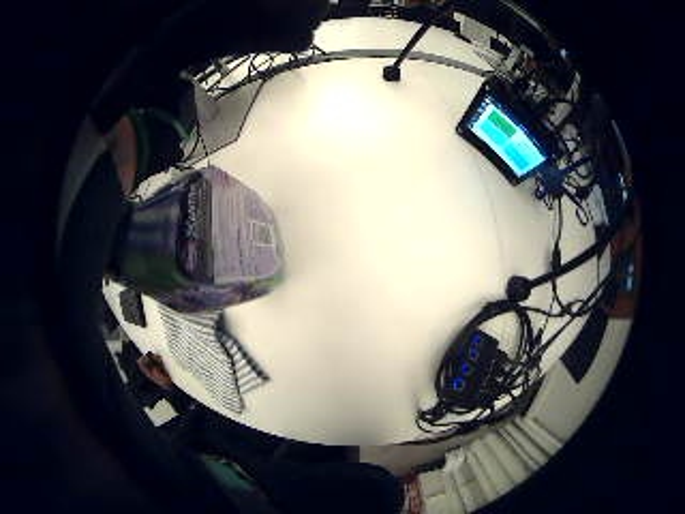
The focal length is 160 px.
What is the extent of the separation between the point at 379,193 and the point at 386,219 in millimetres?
32

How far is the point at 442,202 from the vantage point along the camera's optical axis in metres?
0.169

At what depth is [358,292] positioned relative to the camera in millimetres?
170

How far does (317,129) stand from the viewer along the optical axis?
198 mm

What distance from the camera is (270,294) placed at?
0.179 metres

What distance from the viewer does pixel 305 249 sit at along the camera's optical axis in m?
0.181

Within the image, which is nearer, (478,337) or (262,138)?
(478,337)

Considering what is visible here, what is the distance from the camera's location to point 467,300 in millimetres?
152

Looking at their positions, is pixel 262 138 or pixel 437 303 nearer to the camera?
pixel 437 303

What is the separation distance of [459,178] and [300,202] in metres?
0.201

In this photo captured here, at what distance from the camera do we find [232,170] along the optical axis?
0.207 metres

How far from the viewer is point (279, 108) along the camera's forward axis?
21.3 cm

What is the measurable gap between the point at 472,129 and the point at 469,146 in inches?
1.03

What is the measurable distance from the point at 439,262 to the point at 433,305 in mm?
48

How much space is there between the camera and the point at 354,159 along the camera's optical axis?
18.6cm

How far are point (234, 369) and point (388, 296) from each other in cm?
24.3

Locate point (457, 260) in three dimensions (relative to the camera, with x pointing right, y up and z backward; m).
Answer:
(0.123, -0.014, -0.160)

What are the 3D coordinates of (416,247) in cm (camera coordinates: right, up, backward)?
(7.4, 0.0, -16.7)

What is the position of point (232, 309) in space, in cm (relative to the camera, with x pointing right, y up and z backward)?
(-15.8, -8.5, -18.2)

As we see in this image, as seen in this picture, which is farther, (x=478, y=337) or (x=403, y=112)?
(x=403, y=112)
